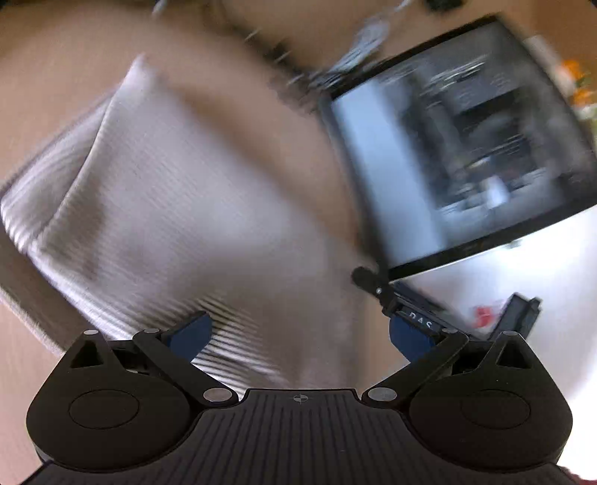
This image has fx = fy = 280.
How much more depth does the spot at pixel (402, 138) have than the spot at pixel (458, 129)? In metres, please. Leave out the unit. 0.06
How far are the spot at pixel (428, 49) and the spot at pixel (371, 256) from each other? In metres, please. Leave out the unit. 0.38
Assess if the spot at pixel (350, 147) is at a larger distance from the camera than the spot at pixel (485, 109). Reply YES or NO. YES
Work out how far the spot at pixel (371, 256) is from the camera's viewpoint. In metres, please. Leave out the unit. 0.44
